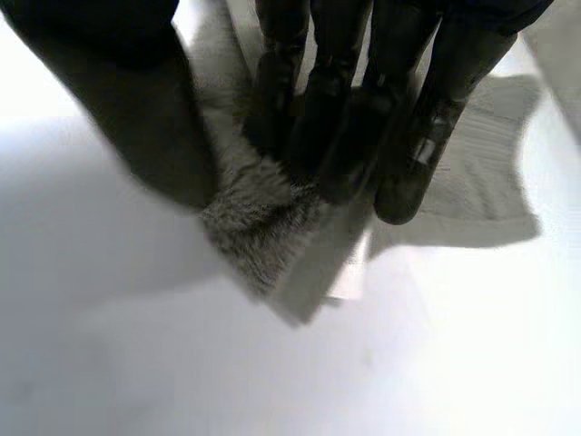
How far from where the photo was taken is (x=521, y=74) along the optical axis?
52.5cm

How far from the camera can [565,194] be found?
0.453 meters

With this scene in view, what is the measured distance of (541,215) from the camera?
415mm

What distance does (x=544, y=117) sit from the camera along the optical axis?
0.503 metres

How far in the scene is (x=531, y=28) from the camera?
0.588 meters

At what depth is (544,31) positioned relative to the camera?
57.5cm

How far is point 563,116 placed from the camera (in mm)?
556
